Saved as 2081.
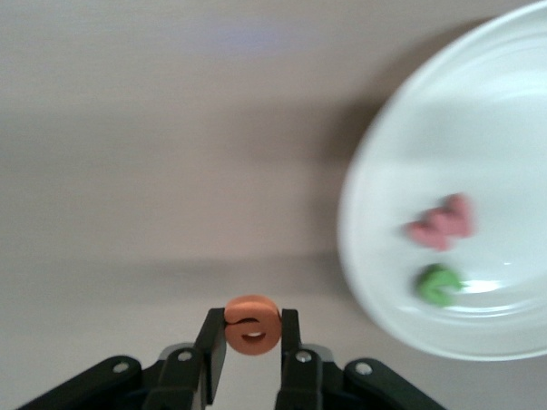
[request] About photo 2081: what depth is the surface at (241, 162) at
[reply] That's 19.1 cm.
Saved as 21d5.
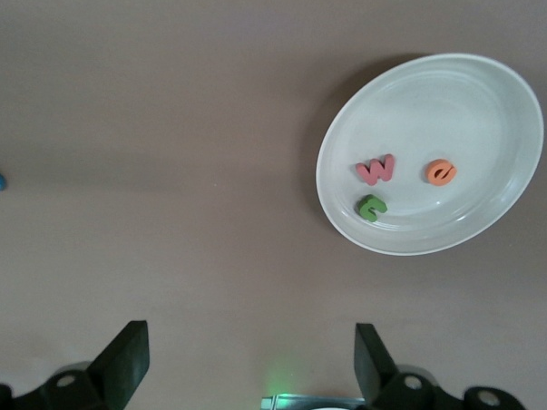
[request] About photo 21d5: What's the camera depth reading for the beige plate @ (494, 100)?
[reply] Looks like 29.3 cm.
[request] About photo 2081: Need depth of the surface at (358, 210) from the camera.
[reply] It's 18.9 cm away.
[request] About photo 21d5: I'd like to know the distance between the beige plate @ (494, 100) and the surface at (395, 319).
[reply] Best guess: 29.1 cm.
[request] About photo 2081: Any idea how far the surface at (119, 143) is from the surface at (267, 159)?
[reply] Best guess: 8.0 cm.
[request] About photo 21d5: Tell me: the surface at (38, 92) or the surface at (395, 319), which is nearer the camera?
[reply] The surface at (38, 92) is closer.
